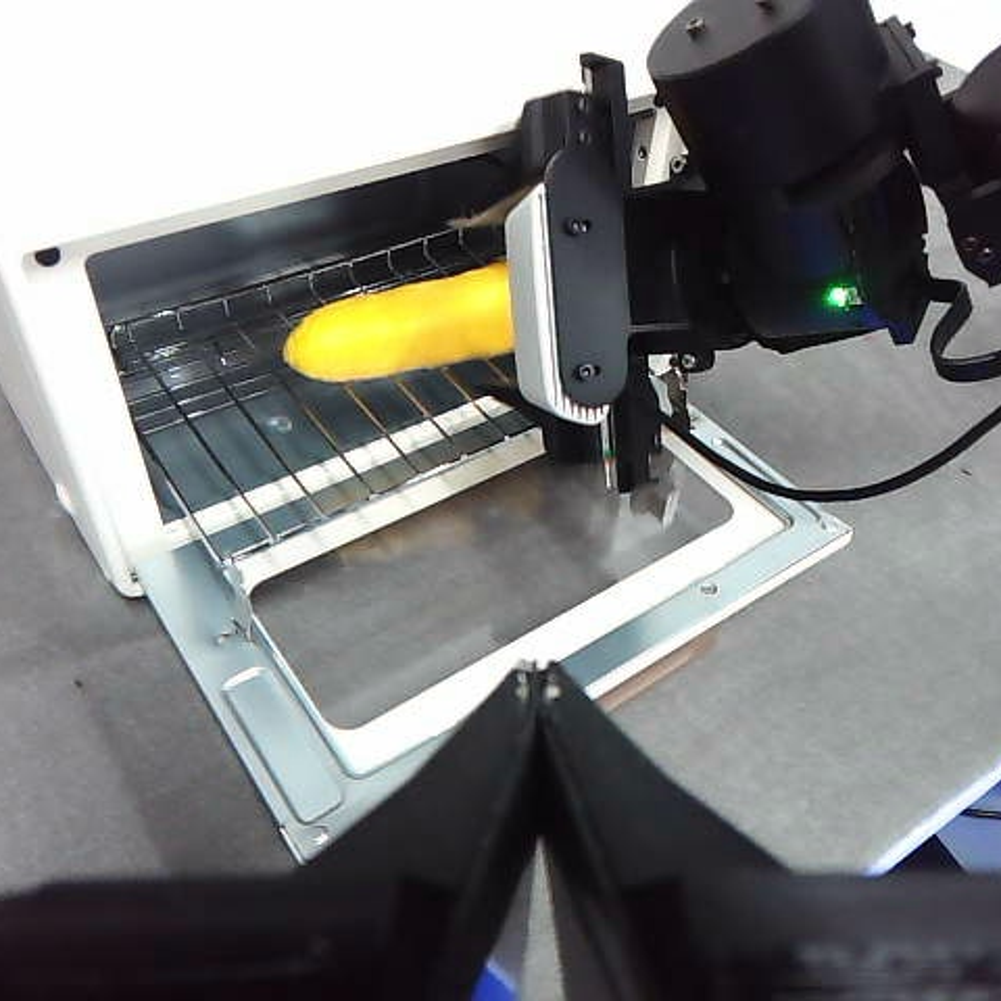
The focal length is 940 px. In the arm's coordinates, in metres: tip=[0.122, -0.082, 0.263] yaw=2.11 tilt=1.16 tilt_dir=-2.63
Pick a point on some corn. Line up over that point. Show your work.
Corn: pixel (445, 322)
Where the gripper would land: below the picture
Offset right in the picture ≈ -0.028 m
Offset up in the picture ≈ 0.217 m
Picture right, in the arm's axes = (cos(yaw), sin(yaw)) = (cos(2.11), sin(2.11)) = (-0.513, 0.858)
Picture up, in the arm's axes = (-sin(yaw), cos(yaw)) = (-0.858, -0.513)
Move = offset right × picture right + offset up × picture up = -0.028 × (-0.513, 0.858) + 0.217 × (-0.858, -0.513) = (-0.172, -0.135) m
Target = tip + move = (0.122, -0.082) + (-0.172, -0.135) = (-0.050, -0.217) m
Distance to move = √((-0.172)² + (-0.135)²) = 0.219 m
Lined up already (within 0.02 m)? 0.219 ≥ 0.02, so no
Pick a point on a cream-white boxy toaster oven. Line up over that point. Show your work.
Cream-white boxy toaster oven: pixel (153, 182)
Where the gripper would land: below the picture
Offset right in the picture ≈ -0.125 m
Offset up in the picture ≈ 0.232 m
Picture right, in the arm's axes = (cos(yaw), sin(yaw)) = (cos(2.11), sin(2.11)) = (-0.513, 0.858)
Picture up, in the arm's axes = (-sin(yaw), cos(yaw)) = (-0.858, -0.513)
Move = offset right × picture right + offset up × picture up = -0.125 × (-0.513, 0.858) + 0.232 × (-0.858, -0.513) = (-0.135, -0.226) m
Target = tip + move = (0.122, -0.082) + (-0.135, -0.226) = (-0.013, -0.308) m
Distance to move = √((-0.135)² + (-0.226)²) = 0.263 m
Lined up already (within 0.02 m)? 0.263 ≥ 0.02, so no
